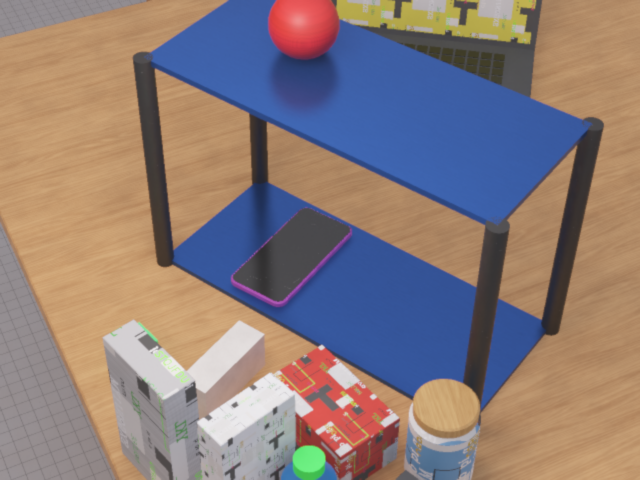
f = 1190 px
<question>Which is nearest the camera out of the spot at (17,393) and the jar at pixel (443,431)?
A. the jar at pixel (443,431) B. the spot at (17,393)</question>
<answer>A</answer>
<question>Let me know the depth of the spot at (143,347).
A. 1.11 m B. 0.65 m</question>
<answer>A</answer>
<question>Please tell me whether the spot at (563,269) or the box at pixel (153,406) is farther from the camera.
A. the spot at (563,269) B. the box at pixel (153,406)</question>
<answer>A</answer>
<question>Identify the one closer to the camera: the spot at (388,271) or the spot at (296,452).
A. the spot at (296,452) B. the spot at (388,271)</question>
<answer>A</answer>
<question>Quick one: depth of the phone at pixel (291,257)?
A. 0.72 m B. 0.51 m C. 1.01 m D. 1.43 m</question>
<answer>D</answer>
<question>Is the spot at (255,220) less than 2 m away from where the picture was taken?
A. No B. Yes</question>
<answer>B</answer>
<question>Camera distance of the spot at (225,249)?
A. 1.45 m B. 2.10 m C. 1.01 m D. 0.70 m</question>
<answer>A</answer>
